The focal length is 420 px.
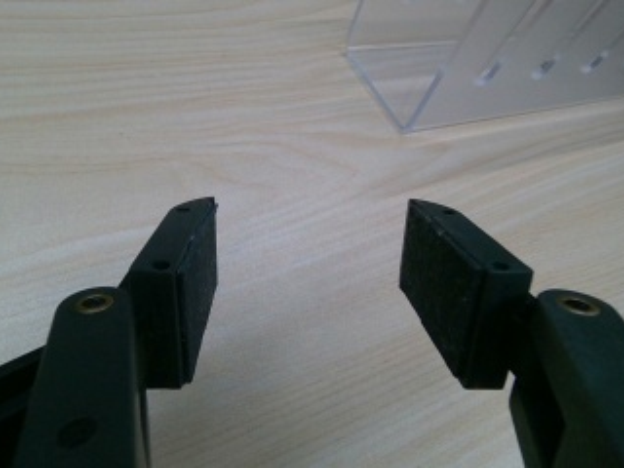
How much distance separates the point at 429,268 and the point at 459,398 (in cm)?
7.3

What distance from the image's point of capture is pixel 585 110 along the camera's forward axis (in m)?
0.274

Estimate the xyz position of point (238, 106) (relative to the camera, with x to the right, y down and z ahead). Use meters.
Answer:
(-0.034, -0.059, 0.194)

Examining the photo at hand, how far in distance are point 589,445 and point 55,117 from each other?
0.618 feet

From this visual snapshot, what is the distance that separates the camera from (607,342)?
6.5 cm

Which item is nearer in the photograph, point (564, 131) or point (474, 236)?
point (474, 236)

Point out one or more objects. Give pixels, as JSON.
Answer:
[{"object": "clear plastic rack", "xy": [513, 67]}]

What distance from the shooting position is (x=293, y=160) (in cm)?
18.4

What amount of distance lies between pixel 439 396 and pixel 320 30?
20.4 centimetres

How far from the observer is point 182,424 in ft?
0.387

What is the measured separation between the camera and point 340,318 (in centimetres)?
15.0

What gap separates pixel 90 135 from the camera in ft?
0.531

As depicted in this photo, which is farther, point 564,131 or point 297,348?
point 564,131

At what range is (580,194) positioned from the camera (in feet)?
0.743

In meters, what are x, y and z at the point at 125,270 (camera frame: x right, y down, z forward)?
(-0.062, 0.012, 0.137)

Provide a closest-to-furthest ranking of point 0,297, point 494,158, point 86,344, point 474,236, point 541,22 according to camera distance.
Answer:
point 86,344
point 474,236
point 0,297
point 541,22
point 494,158

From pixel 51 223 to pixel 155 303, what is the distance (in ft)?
0.295

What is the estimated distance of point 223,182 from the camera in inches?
6.61
